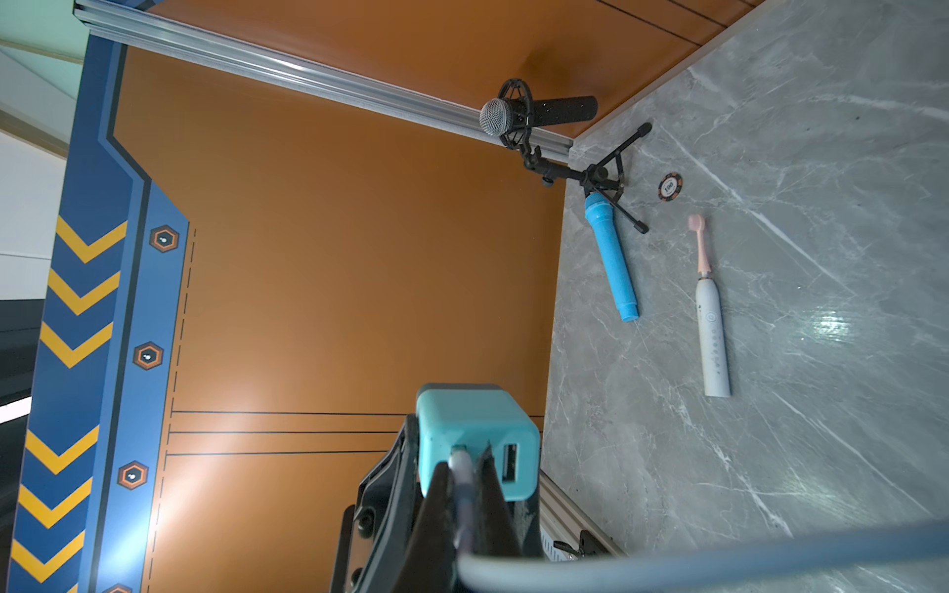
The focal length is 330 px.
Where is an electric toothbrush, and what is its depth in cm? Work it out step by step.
Position in the image: (711, 328)
Opposite edges: (698, 214), (718, 396)
Size in pixels = sqrt((718 - 698)^2 + (396 - 214)^2) = 183 px
Physical size ≈ 21.6 cm
Depth = focal length * physical size / size in pixels = 330 * 21.6 / 183 = 39.0 cm
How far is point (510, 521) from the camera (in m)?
0.07
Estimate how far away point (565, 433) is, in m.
0.69
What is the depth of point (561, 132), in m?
0.78
